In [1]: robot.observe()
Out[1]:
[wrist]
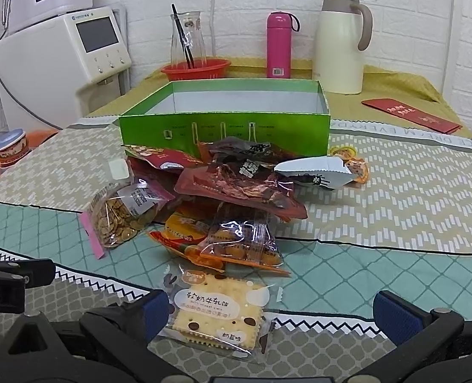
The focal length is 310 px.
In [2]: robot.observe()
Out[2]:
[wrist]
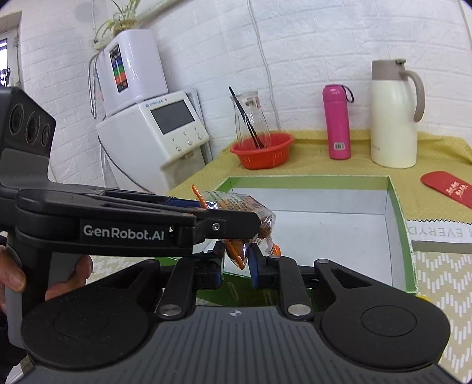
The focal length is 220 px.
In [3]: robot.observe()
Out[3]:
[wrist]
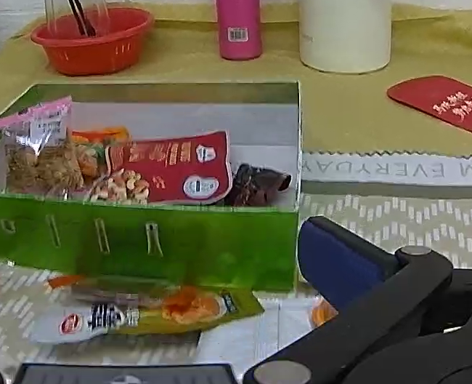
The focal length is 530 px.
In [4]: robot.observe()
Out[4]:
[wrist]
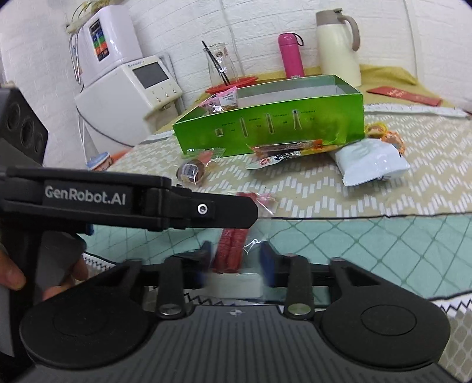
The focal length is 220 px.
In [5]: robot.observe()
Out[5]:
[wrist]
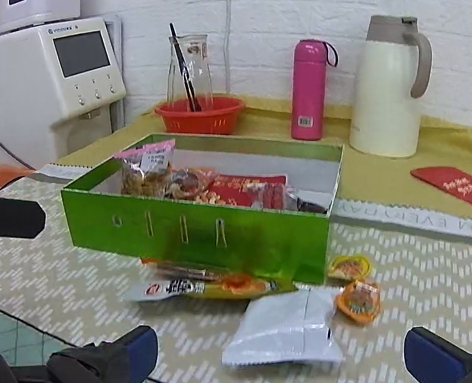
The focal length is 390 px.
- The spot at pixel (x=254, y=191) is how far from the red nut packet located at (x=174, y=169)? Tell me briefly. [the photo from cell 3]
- About 69 mm apart.
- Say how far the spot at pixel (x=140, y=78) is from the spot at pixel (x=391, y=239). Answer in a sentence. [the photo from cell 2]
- It's about 790 mm.
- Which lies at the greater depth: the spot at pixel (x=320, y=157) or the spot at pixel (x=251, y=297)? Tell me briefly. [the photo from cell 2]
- The spot at pixel (x=320, y=157), by depth.
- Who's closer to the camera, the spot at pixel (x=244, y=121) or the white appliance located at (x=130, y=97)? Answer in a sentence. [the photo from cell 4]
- The spot at pixel (x=244, y=121) is closest.
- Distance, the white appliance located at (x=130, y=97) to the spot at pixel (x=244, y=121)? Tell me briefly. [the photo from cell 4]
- Best guess: 612 mm.
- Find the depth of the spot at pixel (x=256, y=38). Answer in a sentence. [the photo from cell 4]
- I'd say 654 mm.
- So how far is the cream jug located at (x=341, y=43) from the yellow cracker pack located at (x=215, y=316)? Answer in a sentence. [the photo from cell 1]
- I get 689 mm.
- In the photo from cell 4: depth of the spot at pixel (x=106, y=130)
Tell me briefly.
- Close to 817 mm.
